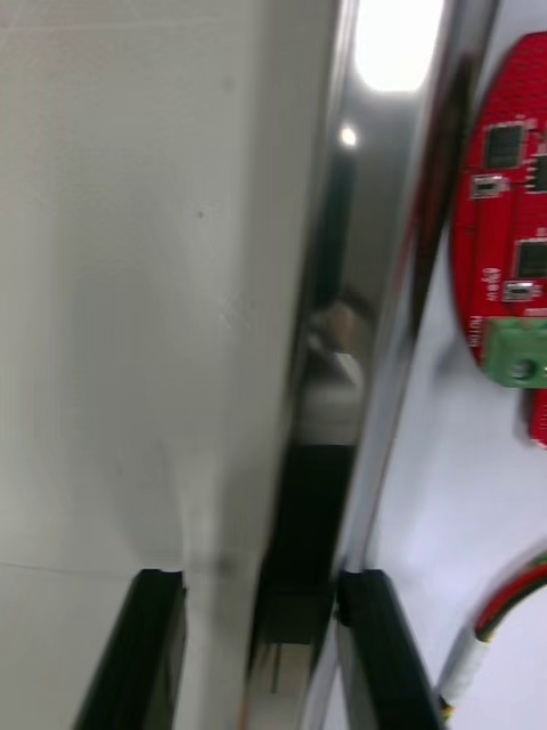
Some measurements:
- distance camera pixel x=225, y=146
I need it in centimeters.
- 8 cm
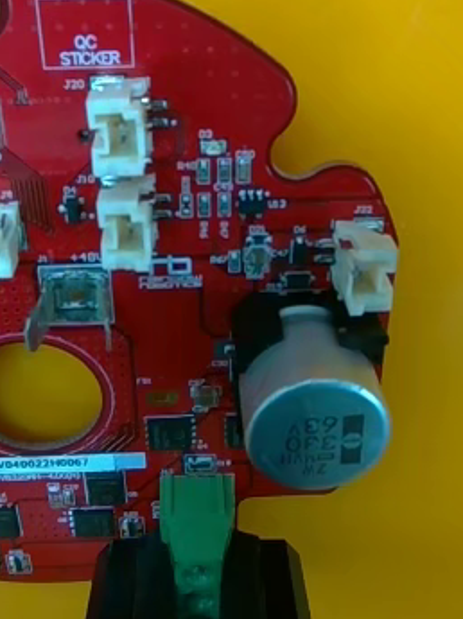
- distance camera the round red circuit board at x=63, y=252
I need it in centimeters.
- 9 cm
